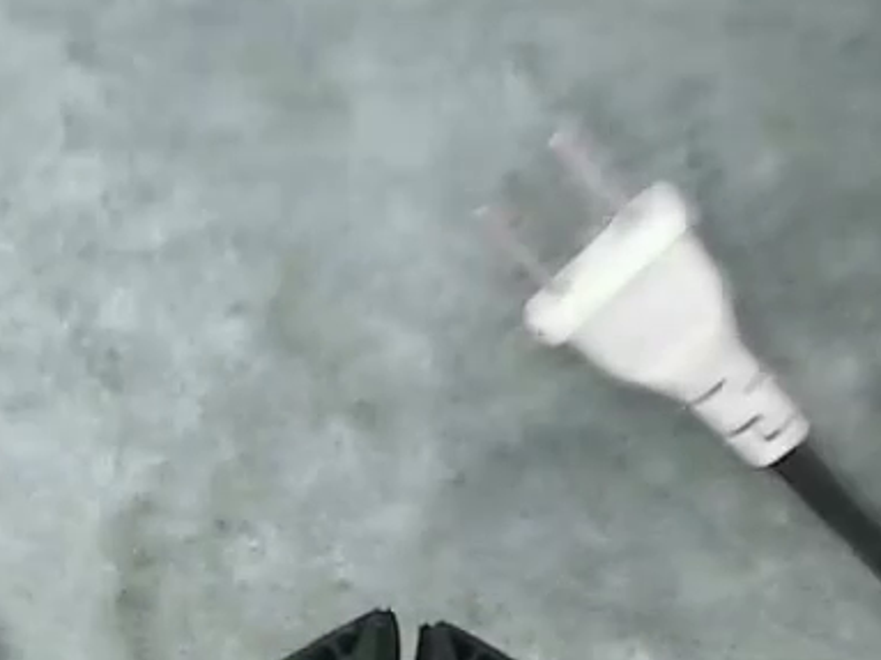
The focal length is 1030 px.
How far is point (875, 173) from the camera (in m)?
0.141
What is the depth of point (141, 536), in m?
0.148
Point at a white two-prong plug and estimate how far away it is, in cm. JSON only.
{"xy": [640, 300], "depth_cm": 13.3}
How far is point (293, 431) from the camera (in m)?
0.145
